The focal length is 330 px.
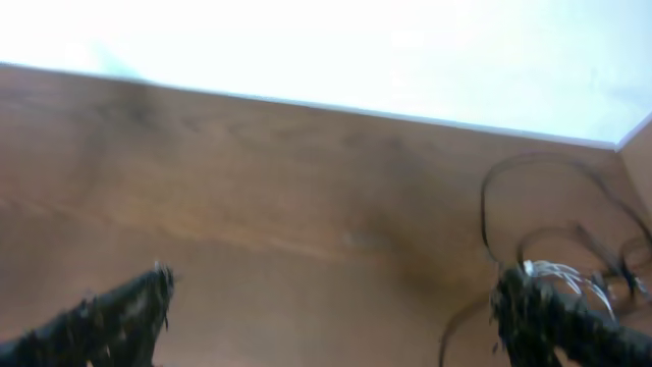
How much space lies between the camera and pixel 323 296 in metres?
0.484

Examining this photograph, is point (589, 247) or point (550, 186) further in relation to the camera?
point (550, 186)

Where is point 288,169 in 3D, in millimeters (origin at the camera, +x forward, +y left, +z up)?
(620, 63, 23)

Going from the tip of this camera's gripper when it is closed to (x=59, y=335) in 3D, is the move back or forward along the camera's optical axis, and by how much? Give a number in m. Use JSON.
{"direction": "back", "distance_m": 0.033}

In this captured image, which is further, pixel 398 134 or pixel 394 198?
pixel 398 134

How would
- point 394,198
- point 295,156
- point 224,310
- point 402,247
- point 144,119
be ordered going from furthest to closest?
point 144,119, point 295,156, point 394,198, point 402,247, point 224,310

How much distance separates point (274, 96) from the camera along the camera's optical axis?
28.62 inches

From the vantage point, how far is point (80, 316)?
0.222ft

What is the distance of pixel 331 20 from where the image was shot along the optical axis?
0.576 metres

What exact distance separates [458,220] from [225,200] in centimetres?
40.5

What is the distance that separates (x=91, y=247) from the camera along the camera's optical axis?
1.689 ft

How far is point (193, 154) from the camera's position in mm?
633

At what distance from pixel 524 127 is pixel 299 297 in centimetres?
58.5

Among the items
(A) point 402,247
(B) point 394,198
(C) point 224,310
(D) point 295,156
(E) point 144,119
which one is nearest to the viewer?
(C) point 224,310

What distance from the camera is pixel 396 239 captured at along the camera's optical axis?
54.3 centimetres

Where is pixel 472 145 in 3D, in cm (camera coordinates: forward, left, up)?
(67.6, -30.7, 7.5)

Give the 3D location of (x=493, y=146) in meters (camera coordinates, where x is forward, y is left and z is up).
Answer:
(0.677, -0.351, 0.073)

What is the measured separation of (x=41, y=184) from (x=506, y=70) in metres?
0.863

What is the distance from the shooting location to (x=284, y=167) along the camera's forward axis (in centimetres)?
62.2

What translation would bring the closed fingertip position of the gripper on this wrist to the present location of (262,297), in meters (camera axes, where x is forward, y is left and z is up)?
(0.385, 0.088, -0.133)

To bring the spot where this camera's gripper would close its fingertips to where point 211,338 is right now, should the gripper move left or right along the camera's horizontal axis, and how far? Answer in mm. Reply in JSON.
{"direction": "left", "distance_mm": 151}

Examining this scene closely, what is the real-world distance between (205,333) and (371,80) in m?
0.528

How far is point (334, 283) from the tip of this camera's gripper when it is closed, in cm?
41.8

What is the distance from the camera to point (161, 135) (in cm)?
65.9

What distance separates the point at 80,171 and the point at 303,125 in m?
0.423

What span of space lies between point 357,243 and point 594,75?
0.522 meters
